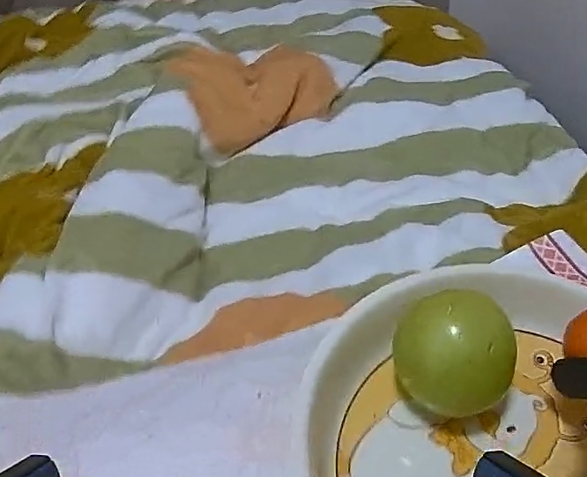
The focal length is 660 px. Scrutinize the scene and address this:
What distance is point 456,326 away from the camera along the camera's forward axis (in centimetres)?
27.1

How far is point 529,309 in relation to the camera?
32.5 centimetres

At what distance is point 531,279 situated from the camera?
32.2 centimetres

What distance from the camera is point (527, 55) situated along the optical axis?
1.115 metres

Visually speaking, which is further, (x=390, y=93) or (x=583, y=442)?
(x=390, y=93)

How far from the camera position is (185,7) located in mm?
1096

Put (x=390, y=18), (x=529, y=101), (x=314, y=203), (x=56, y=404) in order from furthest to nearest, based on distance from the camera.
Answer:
(x=390, y=18)
(x=529, y=101)
(x=314, y=203)
(x=56, y=404)

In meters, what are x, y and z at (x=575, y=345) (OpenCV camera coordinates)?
(0.126, 0.045, 0.272)

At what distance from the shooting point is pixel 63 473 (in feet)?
0.866

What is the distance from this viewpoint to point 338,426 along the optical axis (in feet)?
0.910

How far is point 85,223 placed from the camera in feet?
1.954

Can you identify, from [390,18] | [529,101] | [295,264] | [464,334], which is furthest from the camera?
[390,18]

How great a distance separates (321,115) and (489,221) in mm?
307

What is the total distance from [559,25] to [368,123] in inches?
17.99

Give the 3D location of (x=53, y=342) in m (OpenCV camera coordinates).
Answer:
(-0.197, 0.083, 0.511)

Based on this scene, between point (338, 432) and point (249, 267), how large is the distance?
372 mm

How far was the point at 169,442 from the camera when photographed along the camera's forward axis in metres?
0.281

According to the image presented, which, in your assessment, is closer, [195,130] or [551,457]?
[551,457]

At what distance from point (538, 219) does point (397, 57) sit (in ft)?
1.470

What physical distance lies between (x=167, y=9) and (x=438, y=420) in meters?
0.978

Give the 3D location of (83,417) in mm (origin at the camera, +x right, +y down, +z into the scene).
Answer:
(-101, 85, 297)

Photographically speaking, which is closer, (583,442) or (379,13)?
(583,442)

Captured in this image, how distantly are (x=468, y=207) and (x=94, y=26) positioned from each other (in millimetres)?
683
